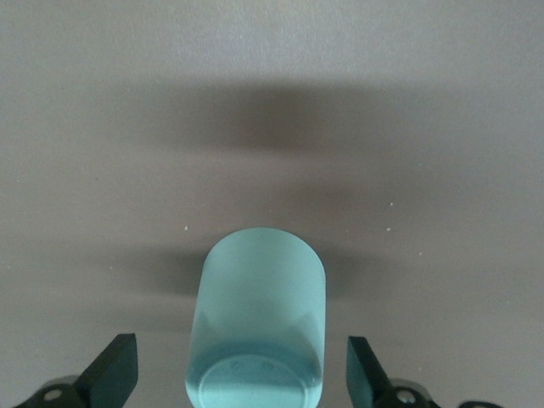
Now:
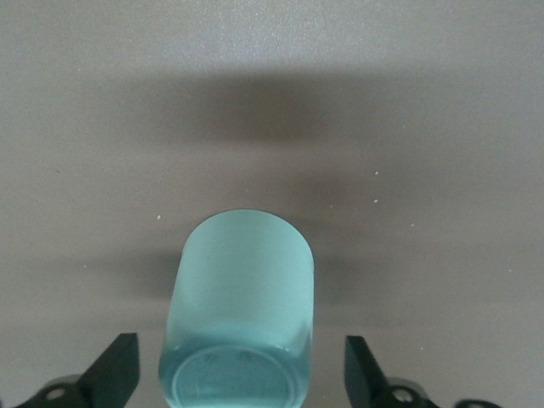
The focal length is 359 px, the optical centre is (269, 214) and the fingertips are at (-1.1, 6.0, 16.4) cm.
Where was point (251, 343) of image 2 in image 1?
[271, 354]
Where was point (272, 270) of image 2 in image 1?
[290, 288]
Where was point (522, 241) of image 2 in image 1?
[521, 265]
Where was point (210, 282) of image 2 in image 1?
[233, 297]
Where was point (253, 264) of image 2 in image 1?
[274, 281]
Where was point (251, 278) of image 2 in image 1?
[272, 295]
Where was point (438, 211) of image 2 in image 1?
[442, 231]
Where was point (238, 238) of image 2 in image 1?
[260, 256]
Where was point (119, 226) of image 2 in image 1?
[147, 233]
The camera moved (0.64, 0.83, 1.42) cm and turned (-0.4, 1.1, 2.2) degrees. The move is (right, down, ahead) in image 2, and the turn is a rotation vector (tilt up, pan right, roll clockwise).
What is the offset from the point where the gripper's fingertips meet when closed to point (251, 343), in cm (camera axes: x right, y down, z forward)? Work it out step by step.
Same point in image 1: (271, 354)
Lens distortion: small
Corrected for the turn = (271, 354) rotated by (0.4, -1.1, -2.2) degrees = (269, 351)
Disparity in x = 269 − 251 = 18 px
Pixels from centre = 269 − 269 = 0 px
Depth = (focal length × move right − pixels from centre × move ahead) / disparity = (359 × 0.64 − 0 × 1.42) / 18 = (229.76 − 0) / 18 = 229.76 / 18 = 12.8 cm
Right of the camera = (x − centre x) × depth / focal length = (251 − 269) × 12.8 / 359 = -0.6 cm
Down from the camera = (y − centre y) × depth / focal length = (343 − 214) × 12.8 / 359 = 4.6 cm
Offset = (right, down, depth) − fingertips = (-0.6, 4.6, 12.8) − (-1.1, 6.0, 16.4) = (0.5, -1.4, -3.6) cm
Between the fingers? maybe
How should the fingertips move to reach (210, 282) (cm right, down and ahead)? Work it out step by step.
Same point in image 1: (233, 297)
Lens distortion: small
Corrected for the turn = (233, 297) rotated by (0.4, -1.1, -2.2) degrees = (229, 296)
Disparity in x = 229 − 210 = 19 px
Pixels from centre = 229 − 269 = -40 px
Depth = (focal length × move right − pixels from centre × move ahead) / disparity = (359 × 0.64 − (-40) × 1.42) / 19 = (229.76 − (-56.8)) / 19 = 286.56 / 19 = 15.1 cm
Right of the camera = (x − centre x) × depth / focal length = (210 − 269) × 15.1 / 359 = -2.5 cm
Down from the camera = (y − centre y) × depth / focal length = (282 − 214) × 15.1 / 359 = 2.9 cm
Offset = (right, down, depth) − fingertips = (-2.5, 2.9, 15.1) − (-1.1, 6.0, 16.4) = (-1.4, -3.1, -1.3) cm
Between the fingers? no
